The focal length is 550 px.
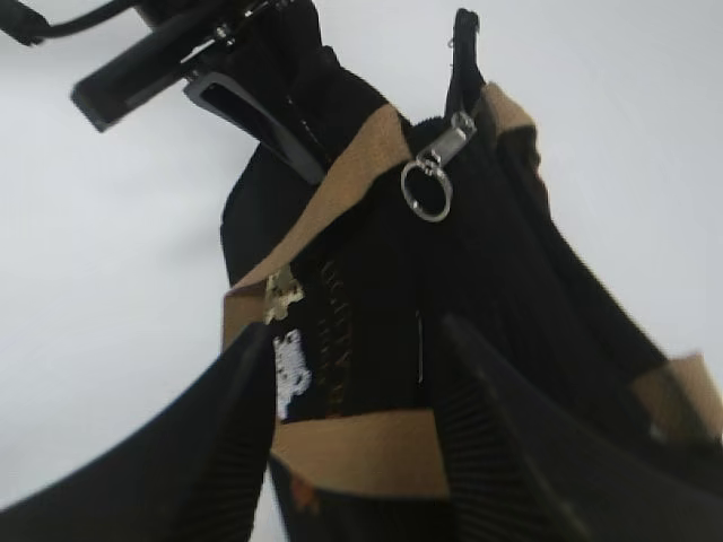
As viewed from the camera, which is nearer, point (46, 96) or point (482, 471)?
point (482, 471)

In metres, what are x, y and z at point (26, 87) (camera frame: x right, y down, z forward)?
(-0.228, -0.110, 0.378)

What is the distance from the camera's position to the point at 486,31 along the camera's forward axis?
488 millimetres

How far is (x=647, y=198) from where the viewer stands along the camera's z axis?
43.8 cm

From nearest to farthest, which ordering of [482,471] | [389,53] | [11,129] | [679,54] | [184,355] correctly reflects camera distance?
[482,471] < [184,355] < [11,129] < [389,53] < [679,54]

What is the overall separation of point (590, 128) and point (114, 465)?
465 mm

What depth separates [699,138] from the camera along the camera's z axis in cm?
47.7

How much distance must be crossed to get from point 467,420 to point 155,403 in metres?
0.245

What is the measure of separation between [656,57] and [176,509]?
22.71 inches

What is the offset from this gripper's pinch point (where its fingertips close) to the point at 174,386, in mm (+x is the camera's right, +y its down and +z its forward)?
(-103, 49, 184)

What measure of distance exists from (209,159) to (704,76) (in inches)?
17.76

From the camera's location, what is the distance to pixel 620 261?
407 millimetres

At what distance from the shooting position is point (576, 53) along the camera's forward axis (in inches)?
19.53

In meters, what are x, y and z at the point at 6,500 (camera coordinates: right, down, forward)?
(-0.172, 0.121, 0.268)

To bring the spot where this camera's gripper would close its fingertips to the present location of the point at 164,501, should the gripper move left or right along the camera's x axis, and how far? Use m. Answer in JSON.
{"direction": "left", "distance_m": 0.021}

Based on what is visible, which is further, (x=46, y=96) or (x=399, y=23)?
(x=399, y=23)

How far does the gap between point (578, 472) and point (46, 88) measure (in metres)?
0.418

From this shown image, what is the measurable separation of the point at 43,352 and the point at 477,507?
0.283 m

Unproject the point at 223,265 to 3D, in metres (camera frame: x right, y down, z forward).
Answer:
(-0.087, 0.010, 0.344)

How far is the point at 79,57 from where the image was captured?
39.7 cm

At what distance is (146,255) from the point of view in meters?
0.336

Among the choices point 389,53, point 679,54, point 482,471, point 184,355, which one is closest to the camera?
point 482,471

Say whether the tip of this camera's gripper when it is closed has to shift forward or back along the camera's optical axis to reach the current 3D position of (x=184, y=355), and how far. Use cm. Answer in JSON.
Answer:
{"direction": "forward", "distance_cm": 19.3}

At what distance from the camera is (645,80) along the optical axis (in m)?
0.496

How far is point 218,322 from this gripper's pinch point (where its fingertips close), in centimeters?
22.3

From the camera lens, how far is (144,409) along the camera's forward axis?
297 millimetres

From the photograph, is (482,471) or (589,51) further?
(589,51)
